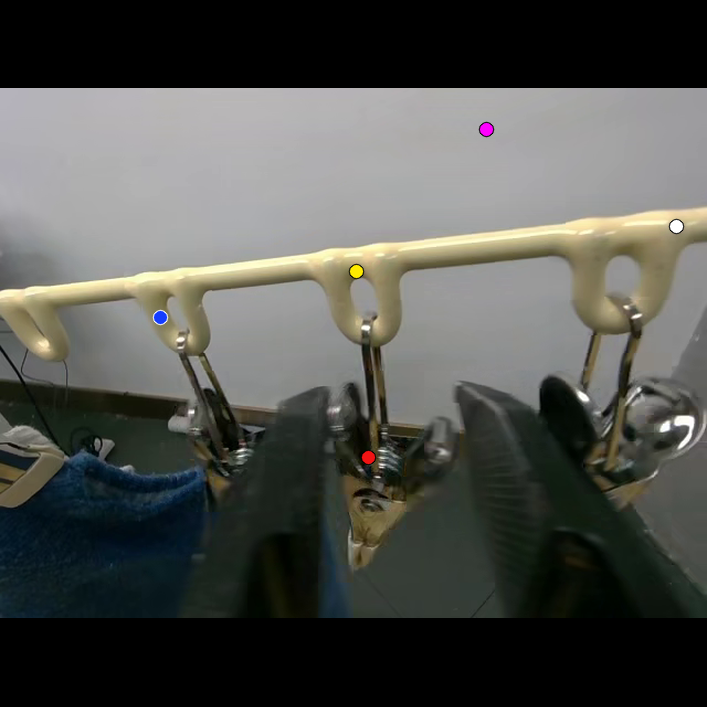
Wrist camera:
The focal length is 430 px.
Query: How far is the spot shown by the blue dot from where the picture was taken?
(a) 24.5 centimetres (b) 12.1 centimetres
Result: b
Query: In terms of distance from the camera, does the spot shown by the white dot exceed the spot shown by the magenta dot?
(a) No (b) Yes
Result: a
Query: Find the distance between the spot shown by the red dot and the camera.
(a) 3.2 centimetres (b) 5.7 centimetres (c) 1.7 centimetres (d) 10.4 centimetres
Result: d
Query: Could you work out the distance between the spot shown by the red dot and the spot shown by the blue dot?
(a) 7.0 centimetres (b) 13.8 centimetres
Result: a
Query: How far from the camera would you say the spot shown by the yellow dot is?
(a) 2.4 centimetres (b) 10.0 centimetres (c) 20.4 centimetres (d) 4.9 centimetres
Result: b
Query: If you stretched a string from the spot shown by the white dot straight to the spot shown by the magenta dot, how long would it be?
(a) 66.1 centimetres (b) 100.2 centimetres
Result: a
